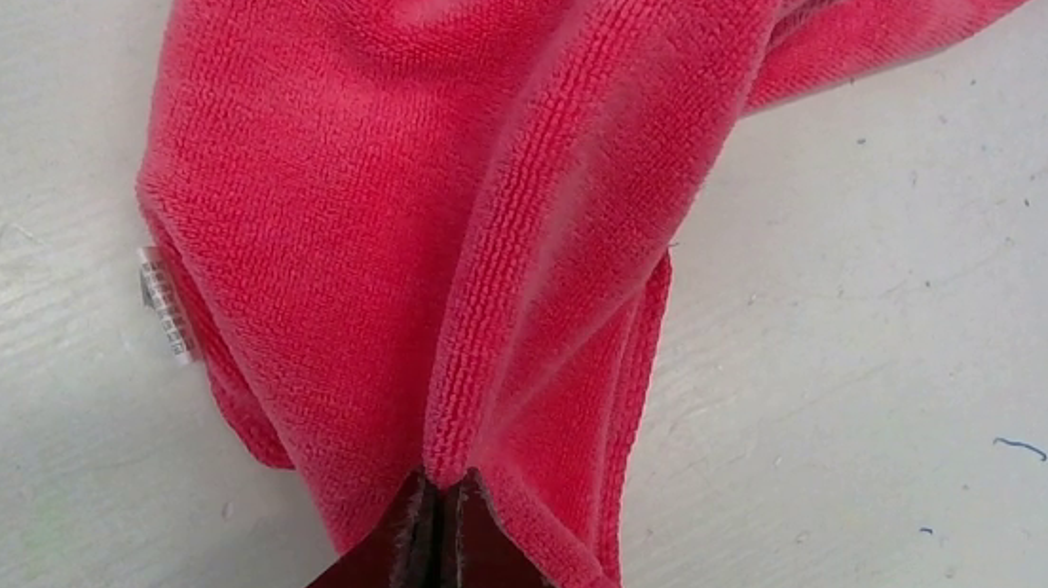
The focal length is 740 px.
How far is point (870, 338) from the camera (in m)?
0.22
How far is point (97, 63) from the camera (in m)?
0.16
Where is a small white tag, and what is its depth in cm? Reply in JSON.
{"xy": [160, 298], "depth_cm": 15.9}
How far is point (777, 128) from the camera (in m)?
0.20
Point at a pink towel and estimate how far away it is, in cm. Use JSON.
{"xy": [447, 114], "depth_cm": 16.3}
